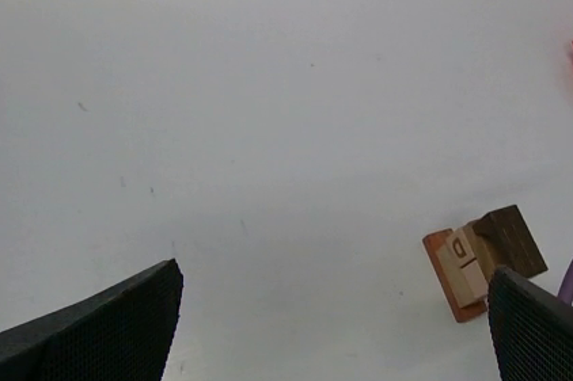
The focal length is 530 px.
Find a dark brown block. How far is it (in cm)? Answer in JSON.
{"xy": [504, 227], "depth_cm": 42.6}
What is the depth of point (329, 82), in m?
0.589
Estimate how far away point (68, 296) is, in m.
0.431
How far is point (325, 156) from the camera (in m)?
0.548
